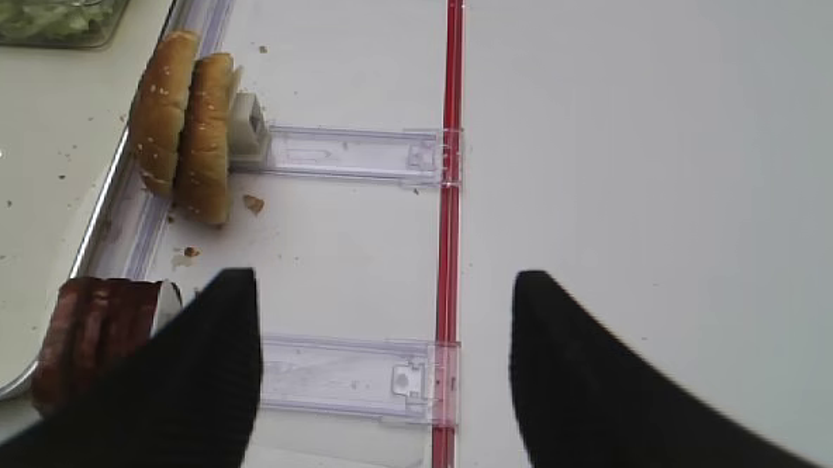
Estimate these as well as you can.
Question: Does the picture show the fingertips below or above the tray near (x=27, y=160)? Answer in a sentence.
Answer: The fingertips appear below the tray near (x=27, y=160) in the picture.

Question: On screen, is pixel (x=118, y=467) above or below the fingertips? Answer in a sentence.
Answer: In the image, pixel (x=118, y=467) is below the fingertips.

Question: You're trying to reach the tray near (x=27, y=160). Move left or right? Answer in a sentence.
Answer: I'm going with left.

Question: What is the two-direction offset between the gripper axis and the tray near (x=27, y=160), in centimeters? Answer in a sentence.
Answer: Shift 20.9 cm to the left and 9.0 cm down.

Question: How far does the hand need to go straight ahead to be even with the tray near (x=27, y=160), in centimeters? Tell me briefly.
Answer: 27.4 cm.

